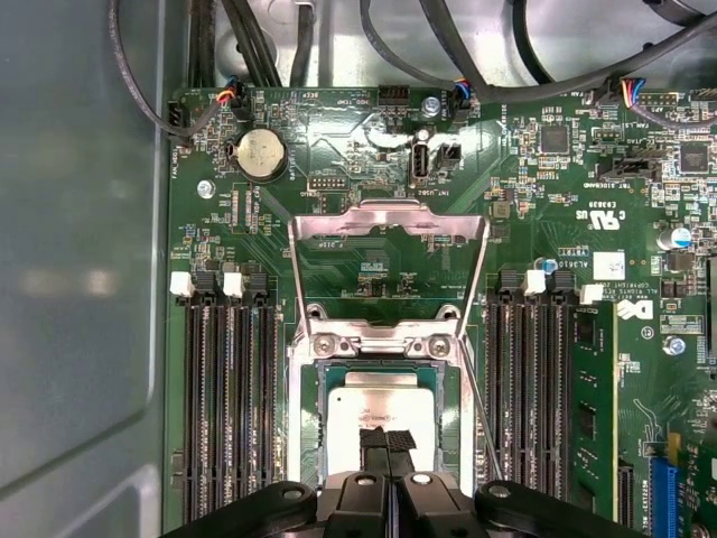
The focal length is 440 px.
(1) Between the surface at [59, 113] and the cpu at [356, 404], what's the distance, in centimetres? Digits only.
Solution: 13.8
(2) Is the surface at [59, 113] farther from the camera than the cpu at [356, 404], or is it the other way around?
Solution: cpu at [356, 404]
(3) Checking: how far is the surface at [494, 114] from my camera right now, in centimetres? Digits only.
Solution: 18.6
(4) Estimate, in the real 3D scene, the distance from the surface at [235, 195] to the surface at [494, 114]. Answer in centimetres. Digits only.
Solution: 11.4
